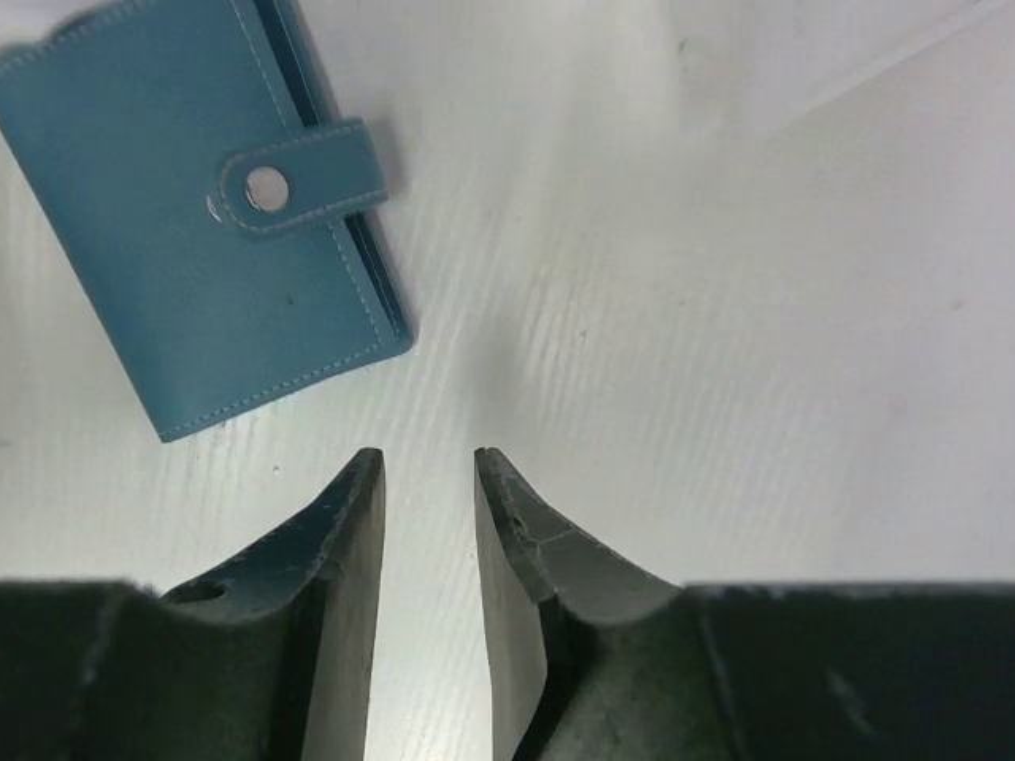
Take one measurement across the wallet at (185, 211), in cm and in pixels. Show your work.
Physical size ~ 8.3 cm
Endpoints: (74, 269), (359, 122)
Size in pixels = sqrt((359 - 74)**2 + (269 - 122)**2) = 321 px
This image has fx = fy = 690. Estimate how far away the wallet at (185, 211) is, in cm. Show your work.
Depth = focal length * physical size / size in pixels = 690 * 8.3 / 321 = 17.8 cm
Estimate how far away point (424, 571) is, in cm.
21.8
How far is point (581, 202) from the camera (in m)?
0.186
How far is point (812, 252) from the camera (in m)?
0.188
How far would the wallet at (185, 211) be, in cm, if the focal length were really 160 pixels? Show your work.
Depth = focal length * physical size / size in pixels = 160 * 8.3 / 321 = 4.1 cm
